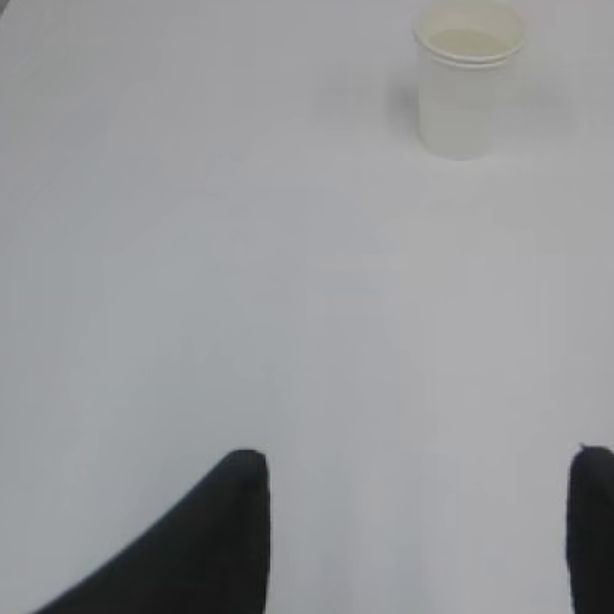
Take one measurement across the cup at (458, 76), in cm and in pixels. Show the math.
Real size ≈ 5.7 cm
Edges: (419, 76), (506, 76)
Size in the image = 506 − 419 = 87 px
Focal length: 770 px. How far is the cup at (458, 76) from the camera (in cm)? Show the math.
Distance = focal length × real size / size in the image = 770 × 5.7 / 87 = 50.4 cm
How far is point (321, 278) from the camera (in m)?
0.462
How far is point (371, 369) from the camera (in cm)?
42.2
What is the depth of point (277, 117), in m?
0.556
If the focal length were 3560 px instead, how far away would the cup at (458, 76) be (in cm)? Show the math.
Distance = focal length × real size / size in the image = 3560 × 5.7 / 87 = 233.2 cm
